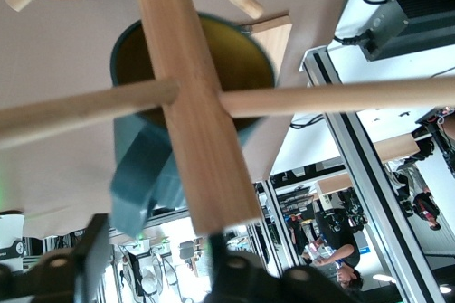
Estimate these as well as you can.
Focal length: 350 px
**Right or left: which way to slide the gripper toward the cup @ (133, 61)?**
left

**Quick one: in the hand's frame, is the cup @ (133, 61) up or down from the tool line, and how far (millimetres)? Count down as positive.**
-87

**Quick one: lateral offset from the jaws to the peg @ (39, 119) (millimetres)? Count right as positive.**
-26

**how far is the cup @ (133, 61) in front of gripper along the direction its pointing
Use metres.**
0.017

